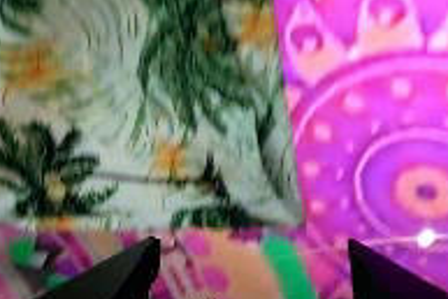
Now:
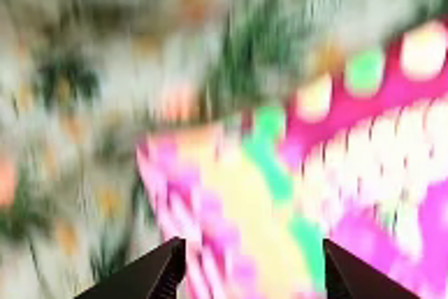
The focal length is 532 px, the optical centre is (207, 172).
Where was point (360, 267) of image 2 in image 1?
on the gripper
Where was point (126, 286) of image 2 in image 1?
on the gripper
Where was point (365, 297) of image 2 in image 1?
on the gripper
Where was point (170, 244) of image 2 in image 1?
on the gripper
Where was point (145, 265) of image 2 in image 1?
on the gripper
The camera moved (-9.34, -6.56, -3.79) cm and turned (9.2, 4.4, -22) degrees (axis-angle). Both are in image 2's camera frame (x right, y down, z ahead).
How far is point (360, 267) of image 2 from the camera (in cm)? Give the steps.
Same point in image 1: it moves with the camera, so can't triangulate
Depth by eye ≈ 14.0 cm
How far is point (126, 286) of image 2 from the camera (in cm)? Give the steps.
Same point in image 1: it moves with the camera, so can't triangulate
Depth by eye ≈ 12.7 cm
